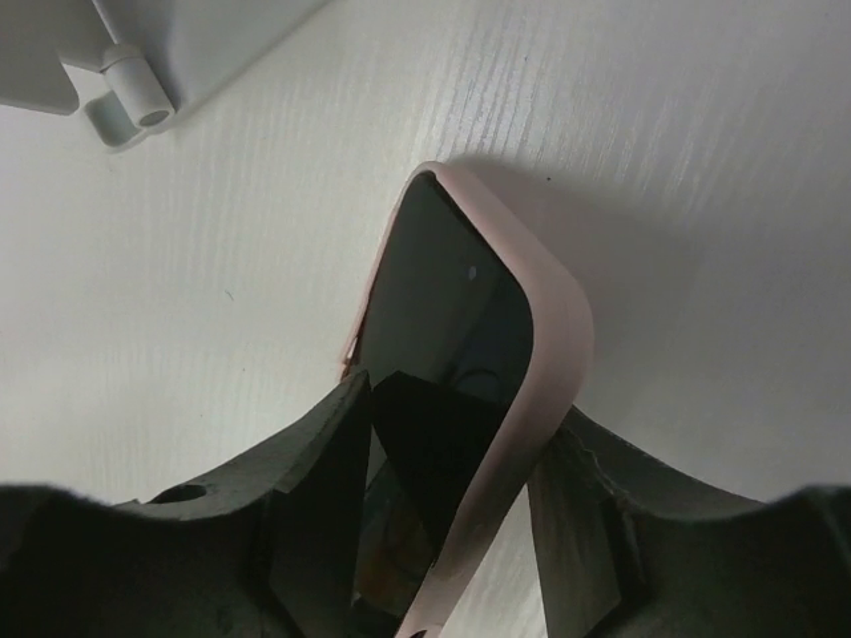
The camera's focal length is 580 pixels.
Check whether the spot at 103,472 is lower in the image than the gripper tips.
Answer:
yes
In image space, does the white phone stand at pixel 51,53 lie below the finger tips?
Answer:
no
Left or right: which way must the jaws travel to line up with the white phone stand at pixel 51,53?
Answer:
left
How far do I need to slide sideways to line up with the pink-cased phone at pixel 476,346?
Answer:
0.6cm right
